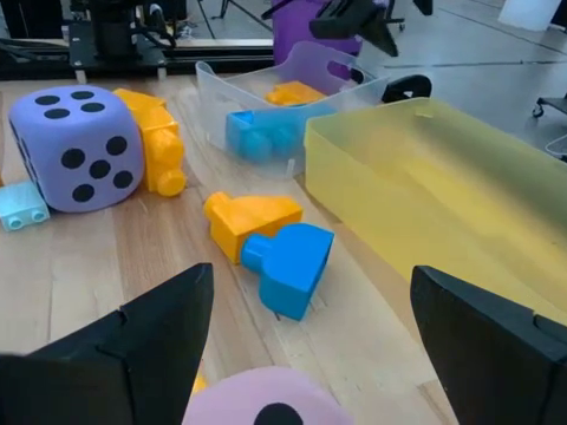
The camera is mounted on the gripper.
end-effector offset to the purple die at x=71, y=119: left by 16 centimetres, then up by 2 centimetres, then forward by 19 centimetres
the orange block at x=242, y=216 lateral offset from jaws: left by 4 centimetres
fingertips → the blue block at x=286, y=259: 15 centimetres
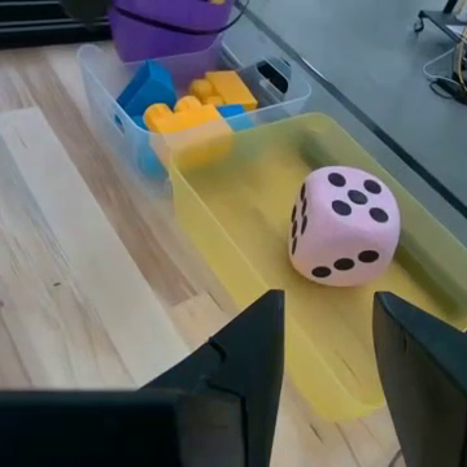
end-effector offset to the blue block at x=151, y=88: left by 15 centimetres, then up by 5 centimetres, then forward by 35 centimetres
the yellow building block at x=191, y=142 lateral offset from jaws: left by 10 centimetres
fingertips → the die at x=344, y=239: 23 centimetres
